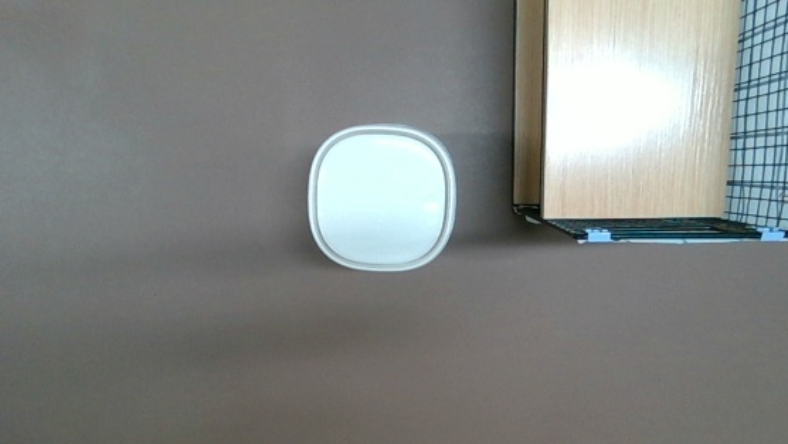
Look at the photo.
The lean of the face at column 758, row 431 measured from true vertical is 90°.
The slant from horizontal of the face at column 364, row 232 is 2°.
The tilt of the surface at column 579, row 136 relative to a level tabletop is 1°.
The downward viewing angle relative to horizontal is 84°.
